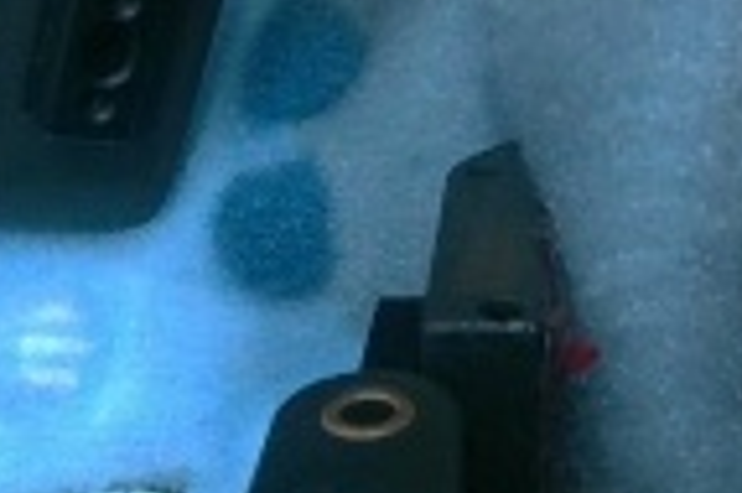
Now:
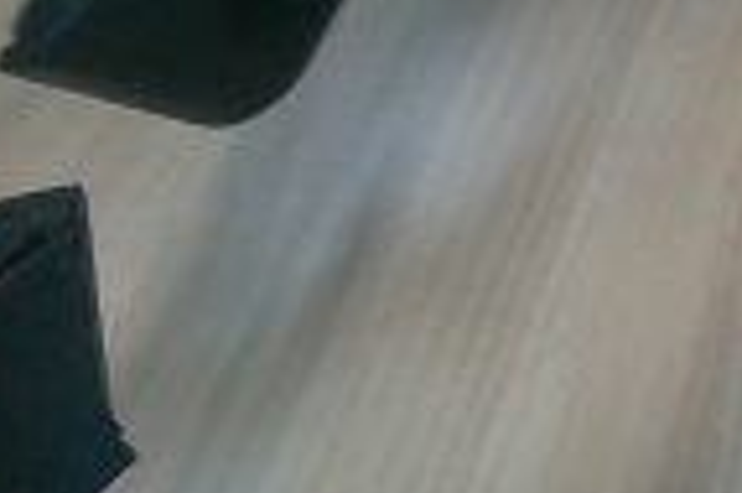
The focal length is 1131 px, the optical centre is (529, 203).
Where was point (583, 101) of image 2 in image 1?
out of view
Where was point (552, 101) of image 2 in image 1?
out of view
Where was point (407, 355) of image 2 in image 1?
out of view
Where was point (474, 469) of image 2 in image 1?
out of view
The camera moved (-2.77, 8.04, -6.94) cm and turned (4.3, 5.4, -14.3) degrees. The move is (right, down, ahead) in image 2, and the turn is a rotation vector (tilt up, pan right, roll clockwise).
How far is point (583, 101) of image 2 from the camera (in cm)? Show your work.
Same point in image 1: out of view, so can't triangulate
Depth by eye: about 23.5 cm
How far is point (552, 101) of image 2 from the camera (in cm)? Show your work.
Same point in image 1: out of view, so can't triangulate
Depth by eye: about 23.5 cm
